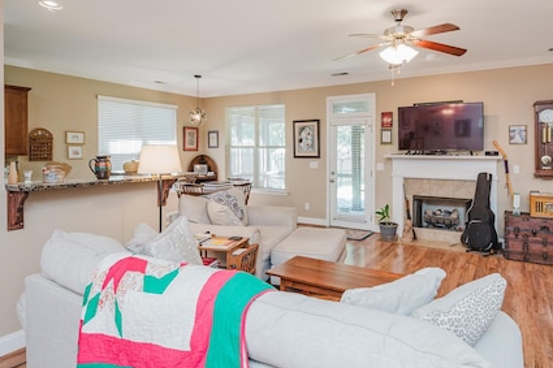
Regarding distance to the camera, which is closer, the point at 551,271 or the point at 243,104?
the point at 551,271

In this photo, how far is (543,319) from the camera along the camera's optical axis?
274 centimetres

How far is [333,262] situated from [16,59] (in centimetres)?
493

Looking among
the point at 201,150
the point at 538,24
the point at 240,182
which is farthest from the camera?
the point at 201,150

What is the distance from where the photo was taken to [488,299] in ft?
3.82

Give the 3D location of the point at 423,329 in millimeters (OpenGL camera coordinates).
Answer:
(385, -377, -924)

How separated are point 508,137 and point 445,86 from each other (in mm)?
1148

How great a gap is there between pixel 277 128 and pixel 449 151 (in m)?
3.25

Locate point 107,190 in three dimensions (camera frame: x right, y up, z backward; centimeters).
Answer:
(-143, -5, -335)

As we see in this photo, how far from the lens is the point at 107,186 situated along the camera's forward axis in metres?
3.33

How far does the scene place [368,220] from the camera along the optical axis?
607cm

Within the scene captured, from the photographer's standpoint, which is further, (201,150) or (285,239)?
(201,150)

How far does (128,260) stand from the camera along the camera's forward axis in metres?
1.46

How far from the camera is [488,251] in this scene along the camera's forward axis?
4.52m

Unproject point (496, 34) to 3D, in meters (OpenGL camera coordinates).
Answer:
(2.33, 1.58, -3.53)

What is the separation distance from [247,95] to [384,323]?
267 inches

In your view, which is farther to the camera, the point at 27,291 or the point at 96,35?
the point at 96,35

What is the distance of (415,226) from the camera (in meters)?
5.52

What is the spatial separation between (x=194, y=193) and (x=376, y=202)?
9.79 ft

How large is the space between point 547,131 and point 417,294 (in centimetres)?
441

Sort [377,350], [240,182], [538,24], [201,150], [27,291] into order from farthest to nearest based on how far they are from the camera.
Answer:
[201,150] > [240,182] > [538,24] > [27,291] > [377,350]

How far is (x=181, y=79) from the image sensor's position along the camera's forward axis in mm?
6464

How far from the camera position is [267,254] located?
3571mm
